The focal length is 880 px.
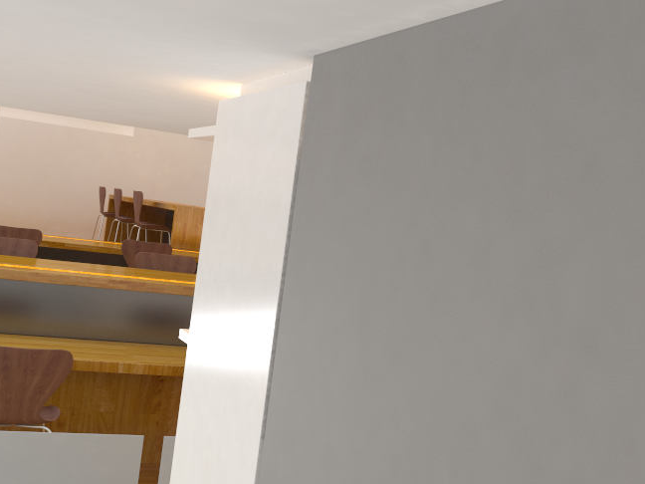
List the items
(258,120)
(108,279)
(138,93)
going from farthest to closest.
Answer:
(108,279) → (138,93) → (258,120)

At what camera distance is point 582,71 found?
0.61 metres

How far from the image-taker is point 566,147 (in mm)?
612

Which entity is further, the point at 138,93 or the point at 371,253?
the point at 138,93

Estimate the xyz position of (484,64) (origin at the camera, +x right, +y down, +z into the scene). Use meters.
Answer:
(0.13, -0.14, 0.71)

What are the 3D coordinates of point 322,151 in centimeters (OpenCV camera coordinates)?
(0, -10, 98)

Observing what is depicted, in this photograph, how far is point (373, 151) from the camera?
0.87m

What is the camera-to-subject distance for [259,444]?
1.06 meters

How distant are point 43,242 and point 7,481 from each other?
14.3 ft

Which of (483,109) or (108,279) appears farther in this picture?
(108,279)

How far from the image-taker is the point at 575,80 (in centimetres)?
61

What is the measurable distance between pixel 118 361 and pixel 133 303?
566mm

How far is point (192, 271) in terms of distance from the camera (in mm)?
5453

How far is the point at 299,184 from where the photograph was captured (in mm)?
1028

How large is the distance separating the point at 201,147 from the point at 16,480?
9343mm

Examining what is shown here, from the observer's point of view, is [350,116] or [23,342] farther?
[23,342]

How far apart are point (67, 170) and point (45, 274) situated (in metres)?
6.92

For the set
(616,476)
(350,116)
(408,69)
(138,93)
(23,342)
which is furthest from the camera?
(23,342)

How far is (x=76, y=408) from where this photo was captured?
14.1 feet

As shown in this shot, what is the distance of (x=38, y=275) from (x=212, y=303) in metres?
3.18

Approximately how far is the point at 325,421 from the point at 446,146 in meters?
0.32

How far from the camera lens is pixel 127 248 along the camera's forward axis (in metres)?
6.50

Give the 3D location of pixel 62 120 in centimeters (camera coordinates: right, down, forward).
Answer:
(-330, -154, 1095)
